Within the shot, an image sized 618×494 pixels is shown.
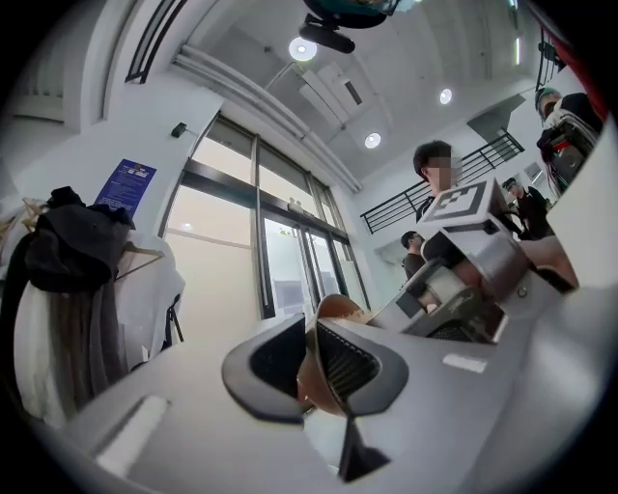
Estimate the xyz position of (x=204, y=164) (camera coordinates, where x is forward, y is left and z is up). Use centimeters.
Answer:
(129.5, 113.8, 88.6)

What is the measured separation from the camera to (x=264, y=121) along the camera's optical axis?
2381 mm

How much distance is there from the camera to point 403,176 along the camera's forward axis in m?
4.01

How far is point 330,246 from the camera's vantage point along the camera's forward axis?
111.40 inches

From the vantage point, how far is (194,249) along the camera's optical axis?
1.07m

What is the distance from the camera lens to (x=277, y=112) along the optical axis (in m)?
2.39

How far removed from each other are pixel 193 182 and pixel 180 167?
333 millimetres

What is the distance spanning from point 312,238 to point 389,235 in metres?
2.94

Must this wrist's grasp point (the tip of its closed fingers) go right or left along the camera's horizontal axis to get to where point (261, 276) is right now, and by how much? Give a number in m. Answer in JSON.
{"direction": "left", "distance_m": 0.462}

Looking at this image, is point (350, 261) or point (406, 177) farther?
point (406, 177)

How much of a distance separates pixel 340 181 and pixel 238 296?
4570 mm

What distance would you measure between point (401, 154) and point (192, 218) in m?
5.96

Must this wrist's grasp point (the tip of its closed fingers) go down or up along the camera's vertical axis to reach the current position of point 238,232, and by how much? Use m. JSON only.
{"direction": "up", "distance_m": 0.186}

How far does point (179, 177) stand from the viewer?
1040mm

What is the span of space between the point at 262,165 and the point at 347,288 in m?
2.75

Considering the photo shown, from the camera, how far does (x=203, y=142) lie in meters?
1.54

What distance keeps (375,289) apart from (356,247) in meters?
1.12

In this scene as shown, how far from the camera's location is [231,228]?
1.45 meters

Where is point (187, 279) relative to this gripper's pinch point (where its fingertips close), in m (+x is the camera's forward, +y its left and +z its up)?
(0.826, 0.940, -0.224)

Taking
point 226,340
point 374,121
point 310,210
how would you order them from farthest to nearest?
point 374,121
point 310,210
point 226,340

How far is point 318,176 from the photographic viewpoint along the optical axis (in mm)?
4007

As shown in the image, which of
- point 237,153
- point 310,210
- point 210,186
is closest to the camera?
point 210,186

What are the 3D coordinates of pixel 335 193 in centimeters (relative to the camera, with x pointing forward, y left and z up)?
(428.9, -88.1, 156.4)

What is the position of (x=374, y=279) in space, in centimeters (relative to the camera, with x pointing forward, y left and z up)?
(317.4, -157.5, -82.8)

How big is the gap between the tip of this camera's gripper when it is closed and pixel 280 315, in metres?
1.51

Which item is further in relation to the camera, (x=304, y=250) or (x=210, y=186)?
(x=304, y=250)

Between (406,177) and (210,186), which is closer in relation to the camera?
(210,186)
